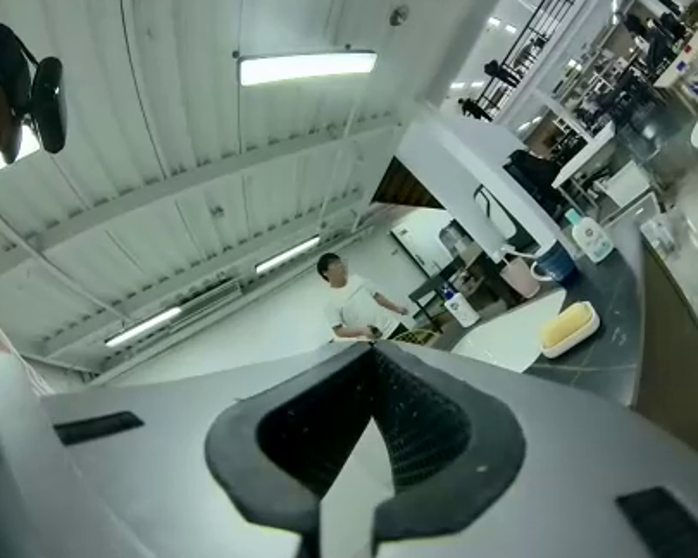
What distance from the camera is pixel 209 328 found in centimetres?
441.3

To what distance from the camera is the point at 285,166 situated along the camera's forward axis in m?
2.733

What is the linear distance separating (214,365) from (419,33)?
5539mm

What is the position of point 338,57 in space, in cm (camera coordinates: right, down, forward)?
(-11.1, -158.0, 145.1)

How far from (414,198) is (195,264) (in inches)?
152.61

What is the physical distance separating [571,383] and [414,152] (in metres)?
3.664

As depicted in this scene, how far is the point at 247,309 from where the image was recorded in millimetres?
4640

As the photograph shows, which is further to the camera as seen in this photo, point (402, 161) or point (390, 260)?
point (390, 260)

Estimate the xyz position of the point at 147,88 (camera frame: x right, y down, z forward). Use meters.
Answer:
(-1.327, -1.099, 1.147)

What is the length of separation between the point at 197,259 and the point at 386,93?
3.225m

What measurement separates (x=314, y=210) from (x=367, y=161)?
3.896 feet

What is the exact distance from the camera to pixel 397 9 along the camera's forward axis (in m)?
1.199

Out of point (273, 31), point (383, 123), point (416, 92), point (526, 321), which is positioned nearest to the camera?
point (526, 321)

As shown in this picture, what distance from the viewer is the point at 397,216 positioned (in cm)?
514.2

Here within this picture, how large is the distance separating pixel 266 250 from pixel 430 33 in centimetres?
361.9

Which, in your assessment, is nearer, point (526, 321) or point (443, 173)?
point (526, 321)

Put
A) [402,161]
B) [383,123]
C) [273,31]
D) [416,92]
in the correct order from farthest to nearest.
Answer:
[402,161], [383,123], [416,92], [273,31]

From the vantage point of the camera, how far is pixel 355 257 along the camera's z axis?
5.050 m

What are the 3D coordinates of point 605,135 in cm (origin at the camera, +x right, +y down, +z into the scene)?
(195.7, -97.5, 122.2)

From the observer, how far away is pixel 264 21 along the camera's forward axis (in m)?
1.158

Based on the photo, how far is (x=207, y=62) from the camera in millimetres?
1234

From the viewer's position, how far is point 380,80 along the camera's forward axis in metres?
2.276
